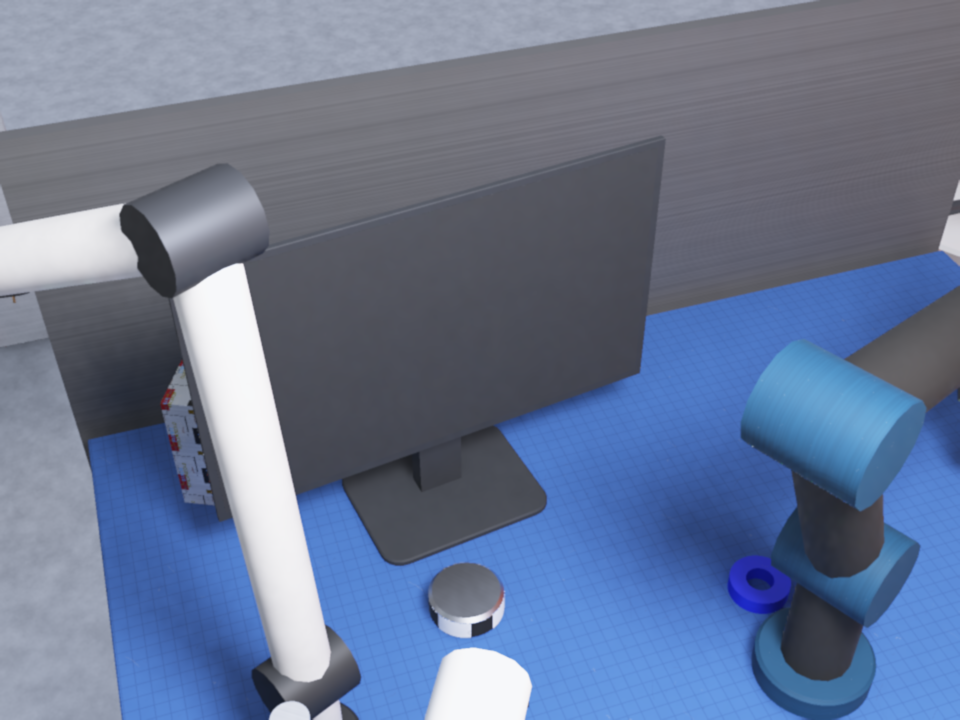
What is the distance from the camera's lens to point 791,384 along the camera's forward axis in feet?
3.00

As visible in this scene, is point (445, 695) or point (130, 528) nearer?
point (445, 695)

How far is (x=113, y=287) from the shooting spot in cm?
145.9

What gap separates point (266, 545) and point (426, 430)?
0.43 m

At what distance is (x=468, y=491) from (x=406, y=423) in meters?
0.15

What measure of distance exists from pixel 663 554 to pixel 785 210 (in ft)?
1.95

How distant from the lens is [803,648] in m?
1.22

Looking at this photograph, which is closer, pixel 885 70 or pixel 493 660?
pixel 493 660

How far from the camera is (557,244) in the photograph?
131.8cm

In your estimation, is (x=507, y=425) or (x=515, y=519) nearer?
(x=515, y=519)

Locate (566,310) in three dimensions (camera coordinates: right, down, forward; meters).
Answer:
(0.100, -0.057, 1.388)

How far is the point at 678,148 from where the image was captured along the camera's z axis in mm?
1603

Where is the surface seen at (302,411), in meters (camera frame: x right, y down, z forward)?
(-0.191, 0.056, 1.293)

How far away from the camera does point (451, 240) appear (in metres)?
1.24

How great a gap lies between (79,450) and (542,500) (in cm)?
174.7

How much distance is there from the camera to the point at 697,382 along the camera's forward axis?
164.4cm

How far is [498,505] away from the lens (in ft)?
4.80
